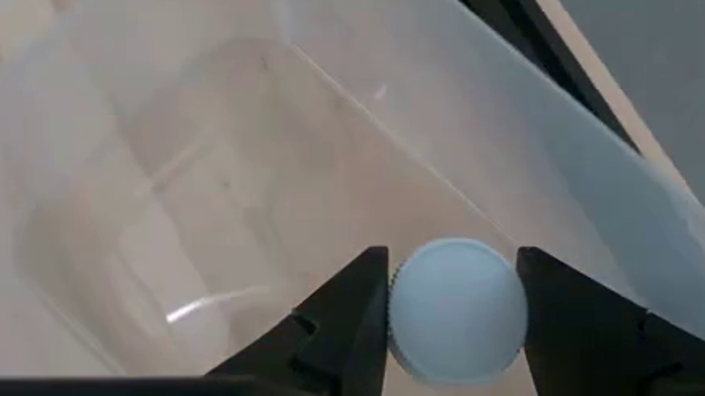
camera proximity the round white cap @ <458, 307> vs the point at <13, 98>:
round white cap @ <458, 307>
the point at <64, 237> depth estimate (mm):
190
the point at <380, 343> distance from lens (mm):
88
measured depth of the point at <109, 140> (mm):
197
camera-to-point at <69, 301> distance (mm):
186
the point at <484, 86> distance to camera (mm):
200
